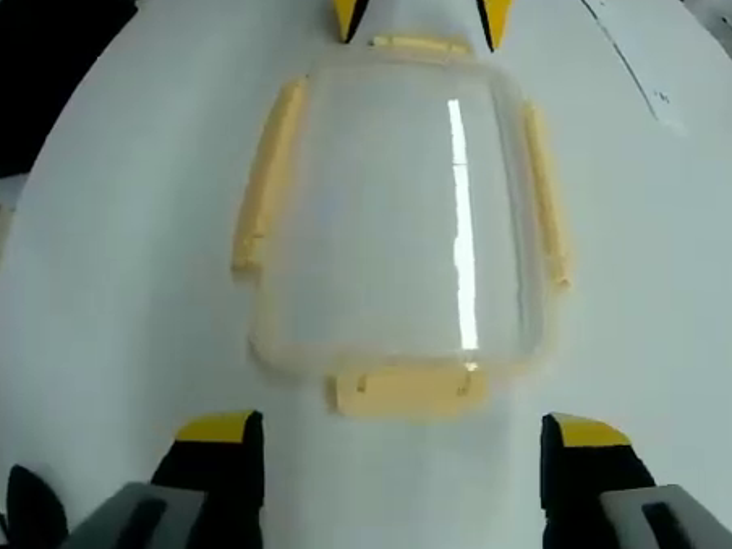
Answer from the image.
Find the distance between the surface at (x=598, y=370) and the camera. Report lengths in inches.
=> Somewhere near 6 in.
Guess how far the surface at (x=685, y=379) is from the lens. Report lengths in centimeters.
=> That's 13 cm.
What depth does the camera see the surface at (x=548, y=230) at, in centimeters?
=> Estimated at 16 cm.
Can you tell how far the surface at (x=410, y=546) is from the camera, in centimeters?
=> Close to 12 cm.
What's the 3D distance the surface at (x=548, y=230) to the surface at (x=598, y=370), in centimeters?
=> Straight line: 8 cm.
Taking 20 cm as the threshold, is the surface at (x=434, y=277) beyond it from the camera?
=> No
